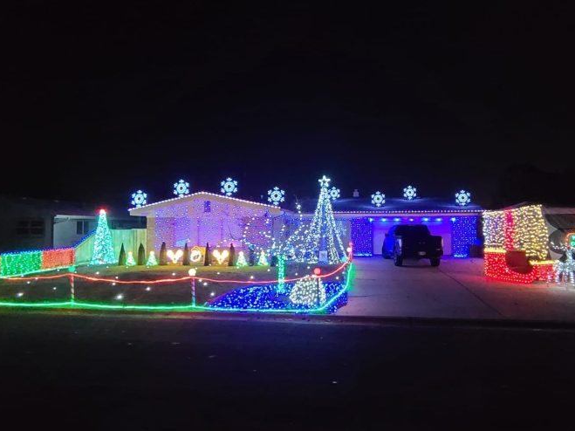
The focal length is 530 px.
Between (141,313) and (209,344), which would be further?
(141,313)

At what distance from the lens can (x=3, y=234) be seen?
28608 mm

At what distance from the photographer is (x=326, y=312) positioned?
11722 mm

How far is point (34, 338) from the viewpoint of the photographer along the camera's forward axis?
9.13m

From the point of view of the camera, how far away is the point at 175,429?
4.88 metres

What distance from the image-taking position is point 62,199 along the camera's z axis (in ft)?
168

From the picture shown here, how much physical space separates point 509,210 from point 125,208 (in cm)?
3150

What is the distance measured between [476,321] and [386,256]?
1745 centimetres

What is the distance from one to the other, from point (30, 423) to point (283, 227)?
19.8 meters

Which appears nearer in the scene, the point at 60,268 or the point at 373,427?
the point at 373,427

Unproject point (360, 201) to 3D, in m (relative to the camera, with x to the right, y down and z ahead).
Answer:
(4.65, -0.91, 33.69)

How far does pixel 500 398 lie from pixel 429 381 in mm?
882

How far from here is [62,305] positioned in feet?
42.6

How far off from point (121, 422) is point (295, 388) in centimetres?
202

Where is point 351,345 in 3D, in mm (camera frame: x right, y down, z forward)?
(1041, 2119, 8685)

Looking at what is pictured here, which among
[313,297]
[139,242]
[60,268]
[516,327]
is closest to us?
[516,327]

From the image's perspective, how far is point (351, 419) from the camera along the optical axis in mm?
5168

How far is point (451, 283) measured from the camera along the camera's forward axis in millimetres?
16721

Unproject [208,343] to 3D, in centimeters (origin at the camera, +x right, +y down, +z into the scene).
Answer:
(-131, 212, 880)

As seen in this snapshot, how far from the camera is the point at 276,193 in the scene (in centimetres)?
2753

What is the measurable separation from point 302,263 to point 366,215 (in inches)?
476

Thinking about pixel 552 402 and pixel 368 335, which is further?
pixel 368 335

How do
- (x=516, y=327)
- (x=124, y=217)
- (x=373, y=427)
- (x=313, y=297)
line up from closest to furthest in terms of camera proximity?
(x=373, y=427), (x=516, y=327), (x=313, y=297), (x=124, y=217)
